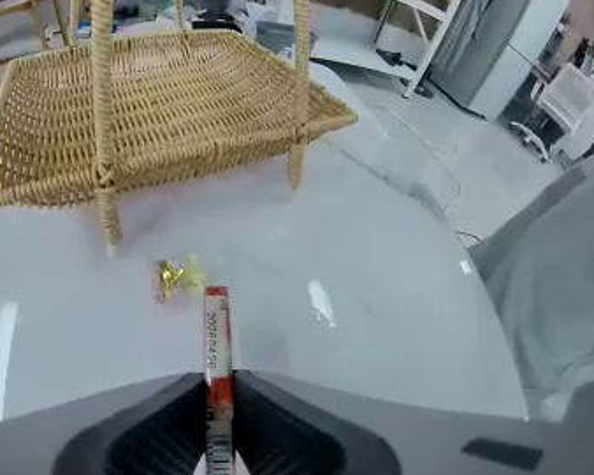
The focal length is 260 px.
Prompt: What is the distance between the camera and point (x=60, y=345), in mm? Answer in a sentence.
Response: Point (x=60, y=345) appears at a camera distance of 98mm.

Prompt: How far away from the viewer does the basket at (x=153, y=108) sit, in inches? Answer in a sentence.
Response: The camera is separated from the basket at (x=153, y=108) by 7.6in.

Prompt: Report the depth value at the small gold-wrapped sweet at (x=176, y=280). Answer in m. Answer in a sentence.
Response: Measured from the camera, the small gold-wrapped sweet at (x=176, y=280) is 0.131m away.

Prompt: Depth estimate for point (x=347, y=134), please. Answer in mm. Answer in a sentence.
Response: Measured from the camera, point (x=347, y=134) is 304mm away.

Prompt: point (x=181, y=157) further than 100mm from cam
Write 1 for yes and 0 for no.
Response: 1

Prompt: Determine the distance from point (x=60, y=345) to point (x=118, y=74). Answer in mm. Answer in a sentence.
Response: Measured in 3D, the distance from point (x=60, y=345) to point (x=118, y=74) is 268mm.

